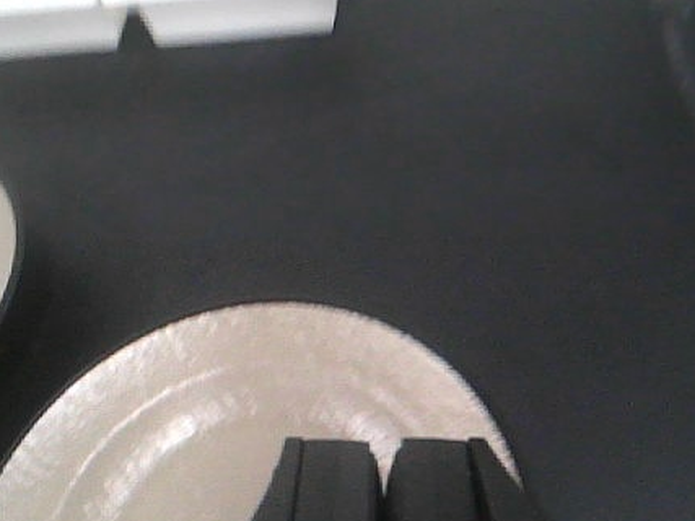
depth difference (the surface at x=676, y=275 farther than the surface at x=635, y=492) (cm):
6.0
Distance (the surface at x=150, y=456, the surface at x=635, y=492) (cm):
21.0
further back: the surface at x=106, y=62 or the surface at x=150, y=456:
surface at x=106, y=62
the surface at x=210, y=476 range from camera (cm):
34.9
